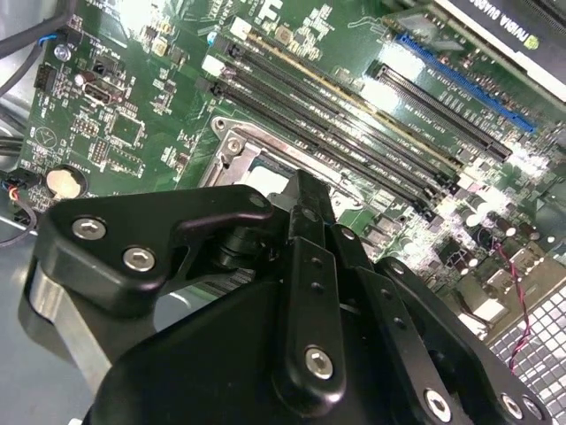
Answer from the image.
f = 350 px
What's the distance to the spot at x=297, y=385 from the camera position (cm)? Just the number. 5.9
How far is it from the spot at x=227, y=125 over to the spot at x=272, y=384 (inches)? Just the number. 6.2
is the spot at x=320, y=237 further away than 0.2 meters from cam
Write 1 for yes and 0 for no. 0
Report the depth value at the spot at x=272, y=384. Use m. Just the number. 0.064
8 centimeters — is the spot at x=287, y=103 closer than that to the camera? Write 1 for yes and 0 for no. 0
